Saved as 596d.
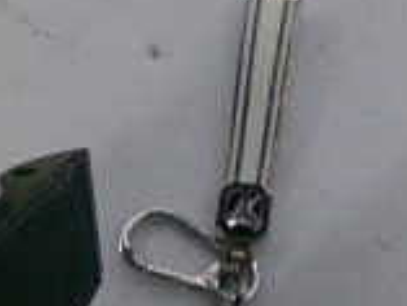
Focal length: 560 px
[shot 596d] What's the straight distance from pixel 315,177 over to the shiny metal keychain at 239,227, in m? 0.031 metres.
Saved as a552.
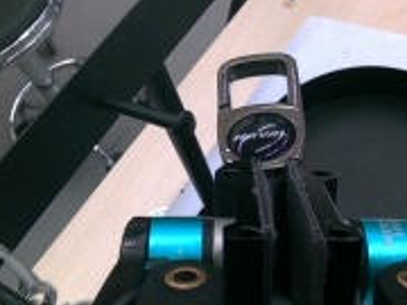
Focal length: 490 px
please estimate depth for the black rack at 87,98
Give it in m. 0.164 metres.
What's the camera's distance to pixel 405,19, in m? 0.424 metres.
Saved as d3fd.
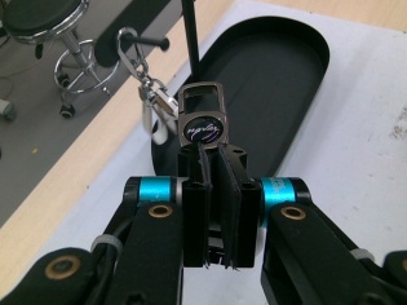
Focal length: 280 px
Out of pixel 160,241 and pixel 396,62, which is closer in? Pixel 160,241.
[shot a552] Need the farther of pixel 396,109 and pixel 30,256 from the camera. Pixel 30,256.
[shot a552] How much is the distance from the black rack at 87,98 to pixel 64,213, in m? 1.112 metres.
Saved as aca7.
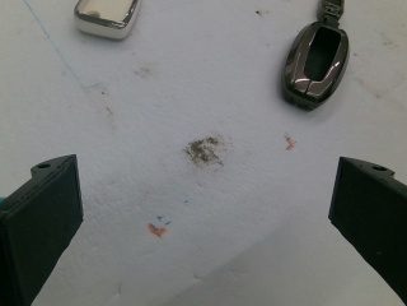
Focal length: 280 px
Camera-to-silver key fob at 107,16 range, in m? 0.194 metres.
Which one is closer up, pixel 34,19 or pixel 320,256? Pixel 320,256.
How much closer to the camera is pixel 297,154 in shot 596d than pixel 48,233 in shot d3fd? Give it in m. 0.155 metres.
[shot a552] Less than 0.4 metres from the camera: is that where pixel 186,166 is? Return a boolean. True
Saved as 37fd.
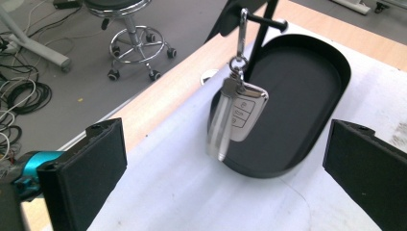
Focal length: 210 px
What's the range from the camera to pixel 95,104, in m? 1.138 metres.
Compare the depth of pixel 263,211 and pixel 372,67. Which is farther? Pixel 372,67.
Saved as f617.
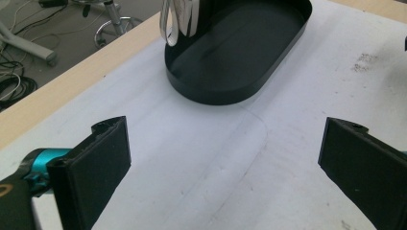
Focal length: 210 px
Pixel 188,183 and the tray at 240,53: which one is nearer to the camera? Pixel 188,183.
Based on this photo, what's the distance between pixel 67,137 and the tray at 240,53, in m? 0.266 metres.
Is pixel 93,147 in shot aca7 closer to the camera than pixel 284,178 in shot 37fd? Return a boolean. True
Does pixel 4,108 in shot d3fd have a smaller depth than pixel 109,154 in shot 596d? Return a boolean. False
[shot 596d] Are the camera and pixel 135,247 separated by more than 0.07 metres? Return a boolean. True
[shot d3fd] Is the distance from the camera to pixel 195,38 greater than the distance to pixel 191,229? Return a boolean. True
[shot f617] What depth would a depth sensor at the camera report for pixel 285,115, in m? 0.262 metres.
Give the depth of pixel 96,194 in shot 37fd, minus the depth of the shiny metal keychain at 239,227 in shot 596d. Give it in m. -0.102 metres.
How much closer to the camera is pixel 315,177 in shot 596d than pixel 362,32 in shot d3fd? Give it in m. 0.229 metres.
